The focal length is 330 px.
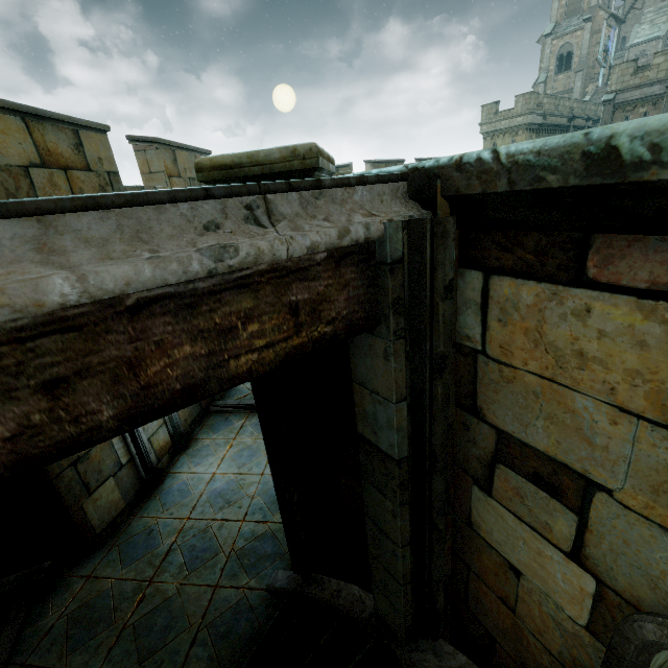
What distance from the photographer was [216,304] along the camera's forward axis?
3.58ft

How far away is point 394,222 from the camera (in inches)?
54.3

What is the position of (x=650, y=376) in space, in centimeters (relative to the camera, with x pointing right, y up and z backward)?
(103, -14, -109)

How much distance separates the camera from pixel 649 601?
1.28 meters

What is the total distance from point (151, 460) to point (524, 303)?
21.7ft

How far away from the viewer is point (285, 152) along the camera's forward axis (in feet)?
7.61

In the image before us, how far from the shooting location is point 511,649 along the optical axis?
6.86 ft

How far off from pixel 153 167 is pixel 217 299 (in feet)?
24.5

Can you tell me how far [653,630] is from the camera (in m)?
1.25

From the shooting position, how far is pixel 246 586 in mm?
4289

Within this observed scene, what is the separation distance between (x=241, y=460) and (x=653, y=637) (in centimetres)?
610

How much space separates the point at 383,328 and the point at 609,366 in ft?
2.81

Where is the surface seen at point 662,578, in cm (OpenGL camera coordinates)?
(120, -89, -122)

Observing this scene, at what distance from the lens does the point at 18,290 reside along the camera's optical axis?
75 centimetres

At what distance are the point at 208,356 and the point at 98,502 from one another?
5.53m

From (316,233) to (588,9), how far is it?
5904 centimetres

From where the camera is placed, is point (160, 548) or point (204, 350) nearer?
point (204, 350)

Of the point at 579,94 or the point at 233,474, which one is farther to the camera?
the point at 579,94

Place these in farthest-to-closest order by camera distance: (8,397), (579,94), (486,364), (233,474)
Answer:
(579,94)
(233,474)
(486,364)
(8,397)

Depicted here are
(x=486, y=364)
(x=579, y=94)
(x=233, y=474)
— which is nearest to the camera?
(x=486, y=364)

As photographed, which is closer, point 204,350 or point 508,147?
point 204,350

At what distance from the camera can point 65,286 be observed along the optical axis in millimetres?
798

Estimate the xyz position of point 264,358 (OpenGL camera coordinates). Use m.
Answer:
(-0.26, -0.09, -1.25)
